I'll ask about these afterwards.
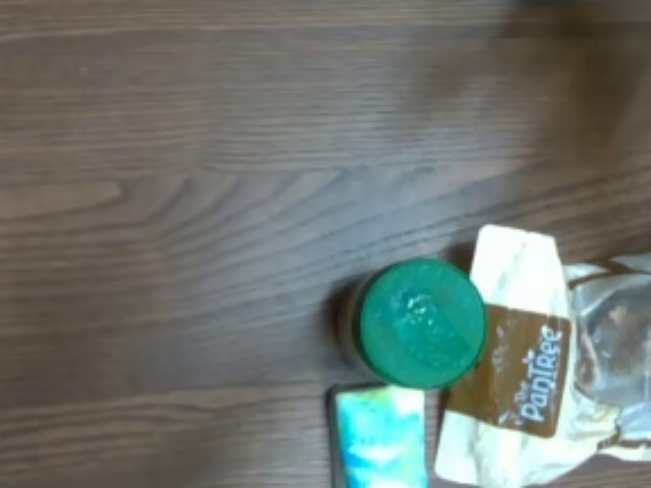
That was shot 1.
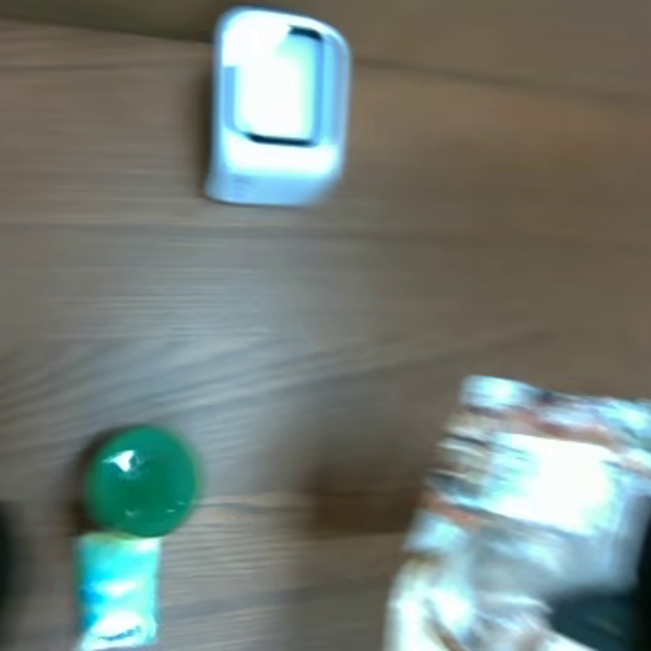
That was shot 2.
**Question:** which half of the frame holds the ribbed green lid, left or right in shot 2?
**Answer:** left

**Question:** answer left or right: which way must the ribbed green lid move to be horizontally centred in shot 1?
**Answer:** left

